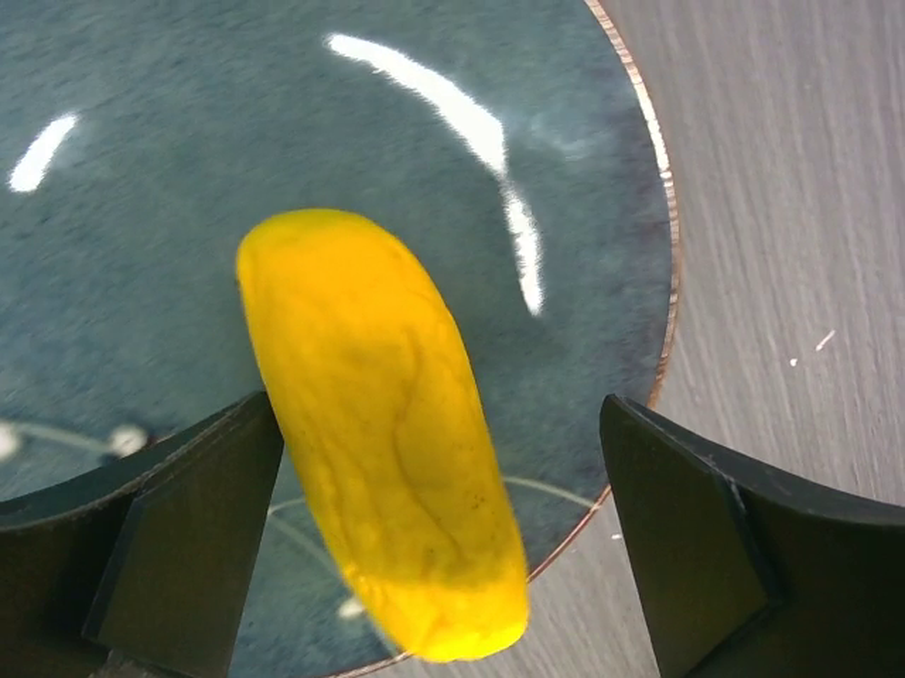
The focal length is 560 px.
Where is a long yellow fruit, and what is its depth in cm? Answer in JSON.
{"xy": [357, 339], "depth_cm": 11.8}
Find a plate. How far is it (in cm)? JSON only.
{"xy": [475, 126], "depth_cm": 14.7}
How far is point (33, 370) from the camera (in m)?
0.13
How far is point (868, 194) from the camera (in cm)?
21.5
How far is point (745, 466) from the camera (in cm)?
9.4
